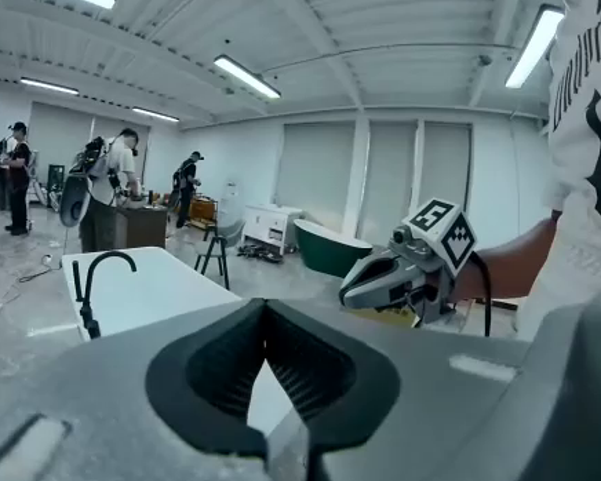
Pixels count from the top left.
depth at point (240, 90) (m):
2.96
point (359, 50)/point (79, 104) closer to camera:
point (359, 50)
viewer distance to point (108, 178) (m):
1.28
straight-line distance point (386, 240) to point (79, 104) (m):
7.23
depth reading for point (382, 115) (m):
3.09
point (156, 170) distance to camera (m):
4.30
point (386, 240) distance from lens (m):
3.56
measured distance point (359, 50) to point (240, 90) (m):
2.31
